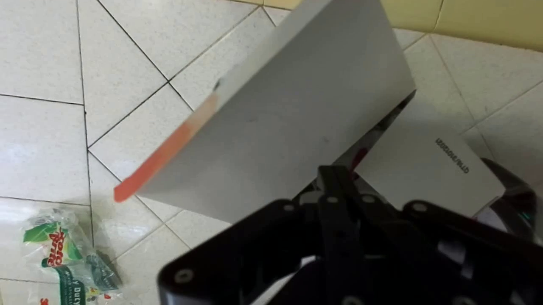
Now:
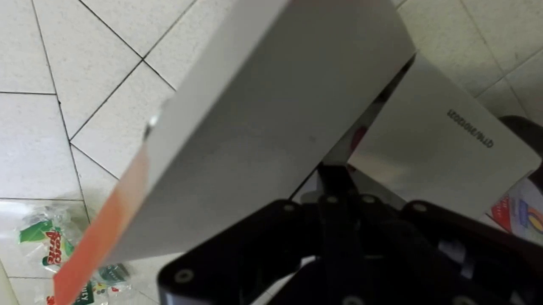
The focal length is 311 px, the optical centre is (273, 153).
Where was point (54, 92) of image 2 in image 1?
[82, 103]
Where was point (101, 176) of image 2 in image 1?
[111, 184]
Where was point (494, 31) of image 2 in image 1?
[468, 86]
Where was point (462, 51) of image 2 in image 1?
[442, 101]
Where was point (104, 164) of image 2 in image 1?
[117, 173]
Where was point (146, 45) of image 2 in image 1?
[173, 69]
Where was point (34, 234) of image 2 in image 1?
[38, 235]
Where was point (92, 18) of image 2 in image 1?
[129, 43]
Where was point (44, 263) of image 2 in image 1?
[43, 265]
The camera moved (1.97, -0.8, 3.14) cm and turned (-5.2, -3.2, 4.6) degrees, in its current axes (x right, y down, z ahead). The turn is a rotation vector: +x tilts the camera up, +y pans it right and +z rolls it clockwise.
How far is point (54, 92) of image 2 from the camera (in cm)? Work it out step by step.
Same point in image 1: (82, 103)
Lens distortion: small
With the camera's turn undone = (82, 103) rotated by (5.2, 3.2, -4.6) degrees = (98, 90)
Disparity in x = 98 - 54 = 44 px
Pixels from centre = 98 - 273 = -175 px
Depth = (focal length * move right - pixels from centre * move ahead) / disparity = (311 * 1.97 - (-175) * 3.14) / 44 = (612.67 - (-549.5)) / 44 = 1162.17 / 44 = 26.4 cm
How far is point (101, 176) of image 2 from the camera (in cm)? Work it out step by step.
Same point in image 1: (111, 184)
Lens distortion: small
With the camera's turn undone = (111, 184) rotated by (5.2, 3.2, -4.6) degrees = (135, 167)
Disparity in x = 135 - 101 = 34 px
Pixels from centre = 135 - 273 = -138 px
Depth = (focal length * move right - pixels from centre * move ahead) / disparity = (311 * 1.97 - (-138) * 3.14) / 34 = (612.67 - (-433.32)) / 34 = 1045.99 / 34 = 30.8 cm
